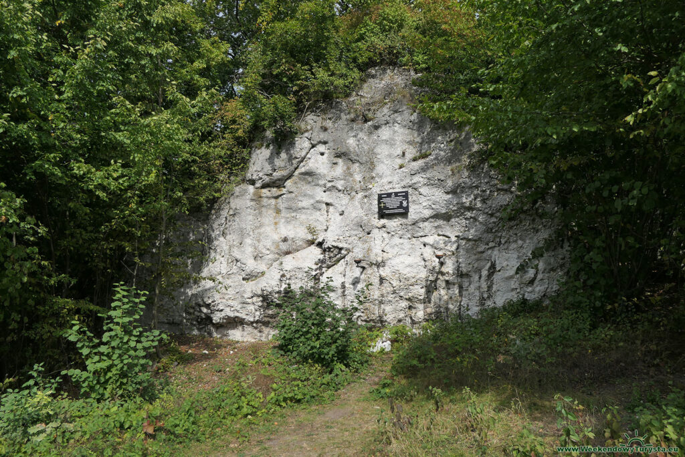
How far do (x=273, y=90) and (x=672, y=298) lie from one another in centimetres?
1081

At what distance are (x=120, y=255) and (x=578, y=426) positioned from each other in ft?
33.3

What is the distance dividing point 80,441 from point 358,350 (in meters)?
5.24

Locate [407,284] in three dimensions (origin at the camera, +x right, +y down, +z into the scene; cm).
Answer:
(154, 132, 1005)

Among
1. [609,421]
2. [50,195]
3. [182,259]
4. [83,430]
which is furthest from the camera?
[182,259]

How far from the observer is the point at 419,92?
11.5m

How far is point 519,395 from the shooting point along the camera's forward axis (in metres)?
5.62

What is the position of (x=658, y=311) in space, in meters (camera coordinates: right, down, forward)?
(5.00, 1.31, 6.68)

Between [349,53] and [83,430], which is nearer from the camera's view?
[83,430]

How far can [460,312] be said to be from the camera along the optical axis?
9484 mm

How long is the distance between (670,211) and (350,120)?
7.82m

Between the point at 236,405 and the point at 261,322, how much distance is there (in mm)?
3888

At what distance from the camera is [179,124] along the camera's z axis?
29.7 feet

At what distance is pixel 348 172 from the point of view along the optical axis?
11.5 meters

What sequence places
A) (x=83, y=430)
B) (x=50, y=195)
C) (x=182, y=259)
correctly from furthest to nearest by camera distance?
(x=182, y=259) > (x=50, y=195) > (x=83, y=430)

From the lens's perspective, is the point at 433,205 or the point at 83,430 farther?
the point at 433,205

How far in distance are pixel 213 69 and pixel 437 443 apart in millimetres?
12717

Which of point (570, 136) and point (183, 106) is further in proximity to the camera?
point (183, 106)

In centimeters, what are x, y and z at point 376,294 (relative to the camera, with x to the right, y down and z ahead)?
(82, 160, 1023)

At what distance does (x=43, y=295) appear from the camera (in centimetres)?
766

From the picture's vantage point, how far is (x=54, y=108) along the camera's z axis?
7.36 m

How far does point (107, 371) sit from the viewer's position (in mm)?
5930

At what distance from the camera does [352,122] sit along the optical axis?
39.0 ft
